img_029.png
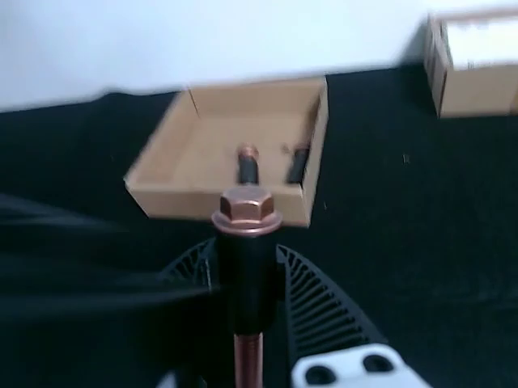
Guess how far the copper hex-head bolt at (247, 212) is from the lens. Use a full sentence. From where the picture was taken, the copper hex-head bolt at (247, 212) is about 0.107 m away.
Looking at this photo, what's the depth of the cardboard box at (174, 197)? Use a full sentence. Along the camera's viewing axis, the cardboard box at (174, 197) is 0.309 m out.
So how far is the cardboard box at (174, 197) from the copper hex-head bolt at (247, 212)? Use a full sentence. Measured in 3D, the distance from the cardboard box at (174, 197) to the copper hex-head bolt at (247, 212) is 0.213 m.
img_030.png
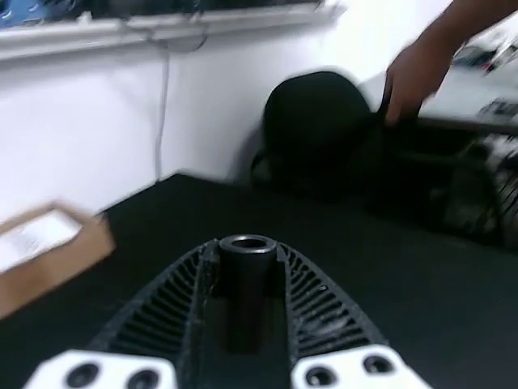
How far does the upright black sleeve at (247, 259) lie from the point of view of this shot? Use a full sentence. The upright black sleeve at (247, 259) lies at roughly 0.118 m from the camera.
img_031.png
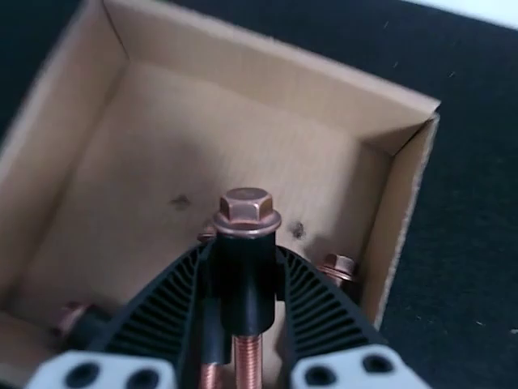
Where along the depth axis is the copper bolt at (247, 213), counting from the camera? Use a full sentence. From where the picture was taken, the copper bolt at (247, 213) is about 0.110 m away.
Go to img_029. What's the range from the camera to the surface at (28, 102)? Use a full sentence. The surface at (28, 102) is at a depth of 0.526 m.
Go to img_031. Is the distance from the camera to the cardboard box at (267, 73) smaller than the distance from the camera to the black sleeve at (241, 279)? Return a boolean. false
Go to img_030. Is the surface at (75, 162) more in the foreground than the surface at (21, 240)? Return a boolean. false
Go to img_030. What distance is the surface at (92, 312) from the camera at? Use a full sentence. Looking through the camera, the surface at (92, 312) is about 0.392 m away.
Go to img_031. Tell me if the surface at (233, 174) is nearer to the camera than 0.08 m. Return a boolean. false
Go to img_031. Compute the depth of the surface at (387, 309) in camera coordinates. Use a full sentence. The distance between the lens and the surface at (387, 309) is 0.174 m.
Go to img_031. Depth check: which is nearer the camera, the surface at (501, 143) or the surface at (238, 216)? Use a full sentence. Between the surface at (501, 143) and the surface at (238, 216), the one closer to the camera is the surface at (238, 216).
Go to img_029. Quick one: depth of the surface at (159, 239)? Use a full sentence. The distance from the camera to the surface at (159, 239) is 0.325 m.
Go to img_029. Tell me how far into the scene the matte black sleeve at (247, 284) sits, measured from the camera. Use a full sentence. The matte black sleeve at (247, 284) sits 0.113 m from the camera.
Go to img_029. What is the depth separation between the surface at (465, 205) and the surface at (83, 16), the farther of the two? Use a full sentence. The surface at (83, 16) sits deeper in the scene than the surface at (465, 205), by 0.151 m.
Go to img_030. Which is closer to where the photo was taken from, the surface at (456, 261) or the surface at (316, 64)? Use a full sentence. The nearer to the camera, of the surface at (456, 261) and the surface at (316, 64), is the surface at (456, 261).
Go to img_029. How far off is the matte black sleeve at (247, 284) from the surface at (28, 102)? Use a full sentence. The surface at (28, 102) and the matte black sleeve at (247, 284) are 0.545 m apart.
